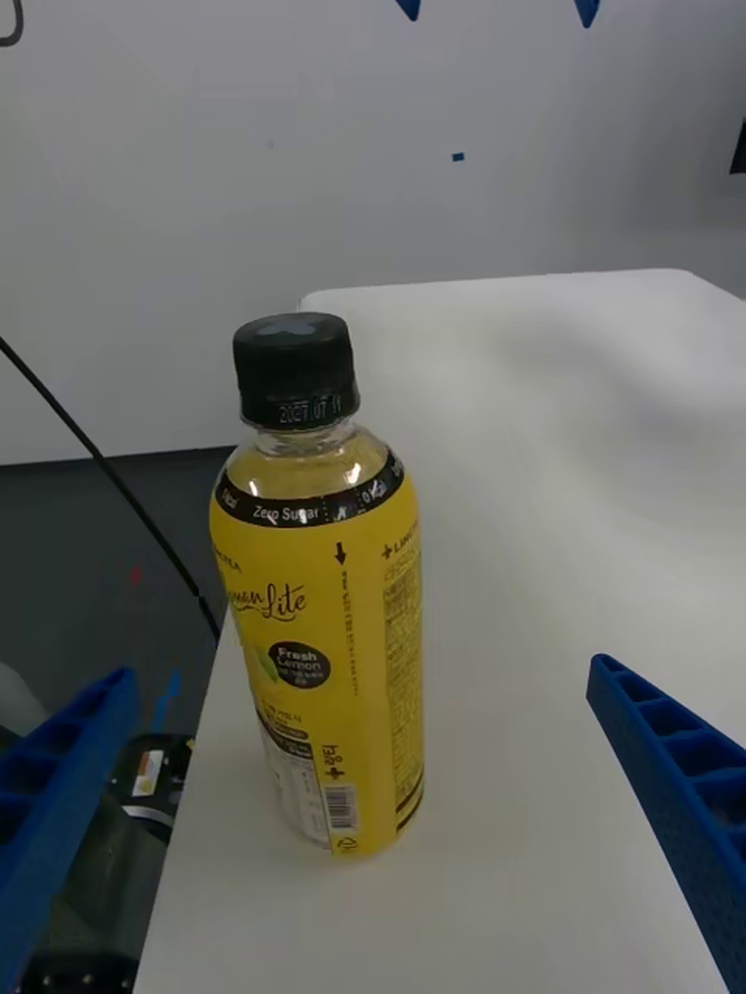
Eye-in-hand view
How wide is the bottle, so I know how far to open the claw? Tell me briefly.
0.057 metres, roughly.
